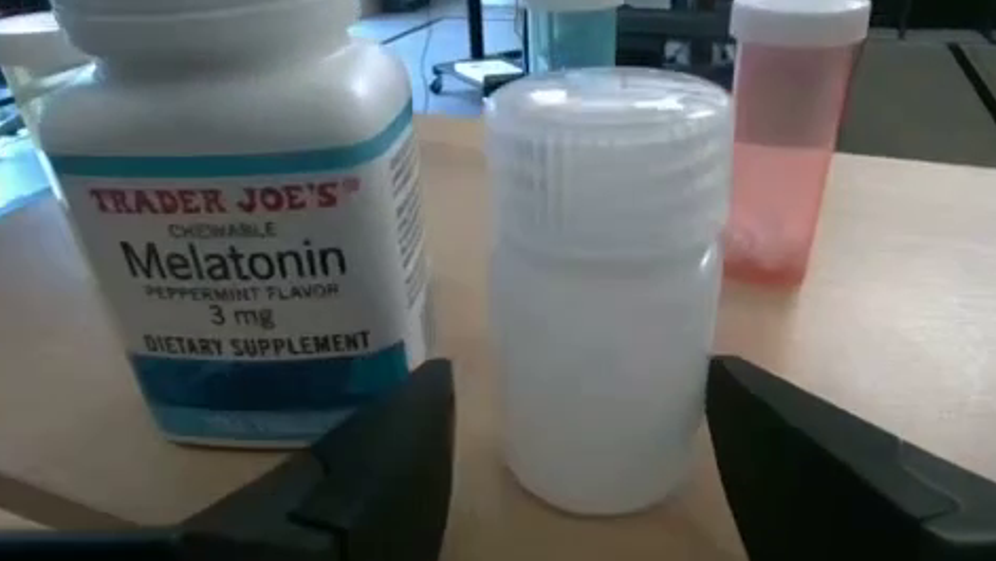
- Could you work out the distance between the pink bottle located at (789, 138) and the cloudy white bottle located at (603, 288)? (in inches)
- 3.4 in
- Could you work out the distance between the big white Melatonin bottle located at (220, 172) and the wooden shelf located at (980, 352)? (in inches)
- 5.7 in
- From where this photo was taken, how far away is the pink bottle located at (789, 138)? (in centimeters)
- 14.7 cm
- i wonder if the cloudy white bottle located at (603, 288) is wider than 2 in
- no
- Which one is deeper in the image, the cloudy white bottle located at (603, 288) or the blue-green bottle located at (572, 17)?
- the blue-green bottle
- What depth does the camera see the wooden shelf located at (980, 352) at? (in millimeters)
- 139 mm
